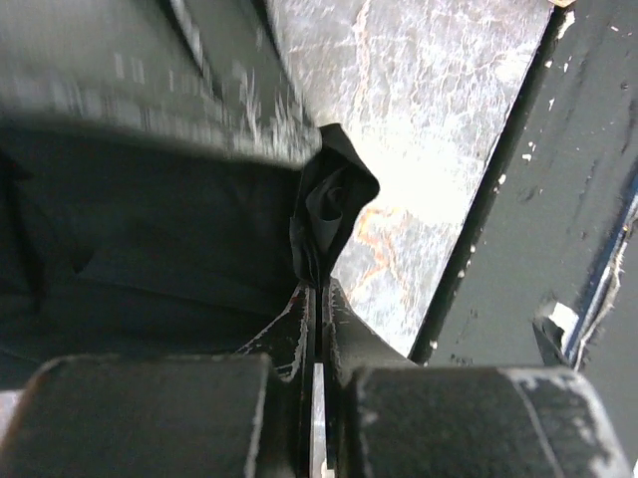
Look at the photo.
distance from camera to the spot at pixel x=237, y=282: 15.1 cm.
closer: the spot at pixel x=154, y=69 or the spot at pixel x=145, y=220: The spot at pixel x=154, y=69.
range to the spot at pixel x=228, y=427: 3.1 cm.
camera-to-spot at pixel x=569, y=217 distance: 17.0 cm.
